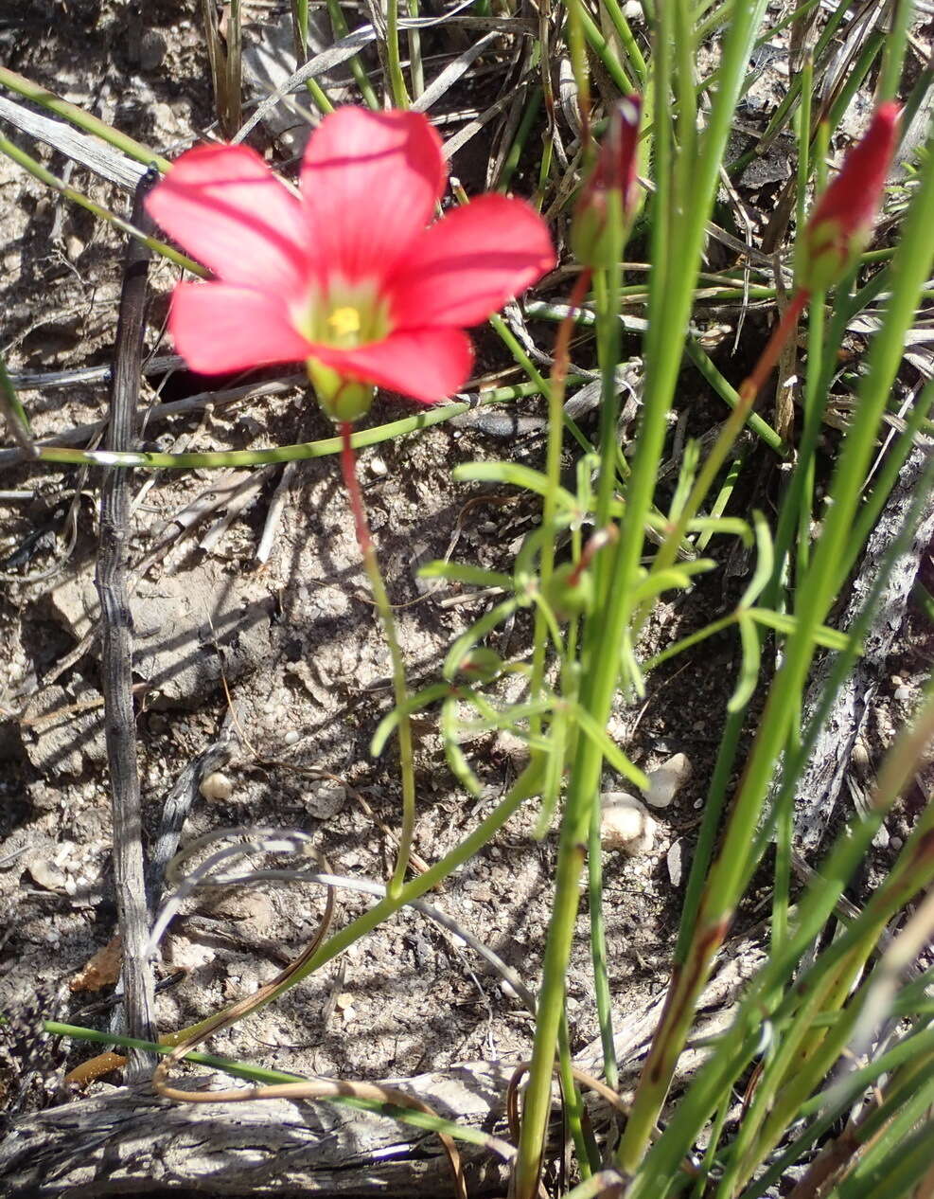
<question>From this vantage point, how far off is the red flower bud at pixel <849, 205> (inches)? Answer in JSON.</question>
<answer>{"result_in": 3.3}</answer>
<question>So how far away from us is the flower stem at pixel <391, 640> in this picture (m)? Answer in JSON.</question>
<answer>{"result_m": 0.095}</answer>
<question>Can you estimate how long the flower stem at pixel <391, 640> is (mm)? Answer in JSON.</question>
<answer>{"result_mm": 29}</answer>
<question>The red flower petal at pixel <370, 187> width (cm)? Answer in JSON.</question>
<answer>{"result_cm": 0.9}</answer>
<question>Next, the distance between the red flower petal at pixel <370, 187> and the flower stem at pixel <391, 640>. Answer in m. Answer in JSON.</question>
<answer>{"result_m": 0.032}</answer>
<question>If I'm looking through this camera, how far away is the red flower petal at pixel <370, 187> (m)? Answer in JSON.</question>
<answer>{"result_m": 0.104}</answer>
